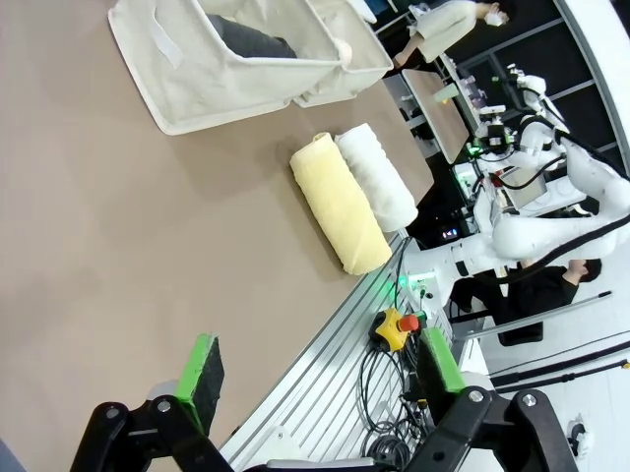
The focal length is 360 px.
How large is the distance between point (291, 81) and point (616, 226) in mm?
856

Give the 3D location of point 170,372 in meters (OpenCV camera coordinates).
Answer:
(-0.137, 0.124, 0.306)

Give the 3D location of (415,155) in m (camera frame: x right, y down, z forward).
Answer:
(0.310, -0.263, 1.042)

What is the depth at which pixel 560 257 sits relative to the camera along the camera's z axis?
2.580 ft

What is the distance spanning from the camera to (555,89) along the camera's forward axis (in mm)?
3307

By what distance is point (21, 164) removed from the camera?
0.792ft

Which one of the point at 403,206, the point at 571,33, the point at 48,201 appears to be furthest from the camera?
the point at 571,33

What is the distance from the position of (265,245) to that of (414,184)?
62.6cm

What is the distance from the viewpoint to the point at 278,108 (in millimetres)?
561

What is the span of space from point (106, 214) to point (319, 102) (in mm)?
493

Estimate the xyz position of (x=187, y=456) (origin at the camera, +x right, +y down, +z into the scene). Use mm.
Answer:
(-31, 53, 72)

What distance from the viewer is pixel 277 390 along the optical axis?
56.2 cm

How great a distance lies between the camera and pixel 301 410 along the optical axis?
1.919 ft

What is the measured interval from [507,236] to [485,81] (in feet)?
12.52

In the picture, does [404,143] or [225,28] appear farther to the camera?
[404,143]

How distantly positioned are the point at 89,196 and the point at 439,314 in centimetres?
111.4

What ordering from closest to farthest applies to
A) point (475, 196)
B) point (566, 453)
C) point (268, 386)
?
point (566, 453) → point (268, 386) → point (475, 196)

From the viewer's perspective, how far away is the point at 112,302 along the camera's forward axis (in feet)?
0.93

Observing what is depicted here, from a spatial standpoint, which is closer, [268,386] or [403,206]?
[268,386]

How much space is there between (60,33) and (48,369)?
36.7cm

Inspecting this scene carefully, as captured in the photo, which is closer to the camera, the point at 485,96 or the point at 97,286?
the point at 97,286

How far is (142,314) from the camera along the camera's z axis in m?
0.30

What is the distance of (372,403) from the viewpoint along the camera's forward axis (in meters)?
0.75
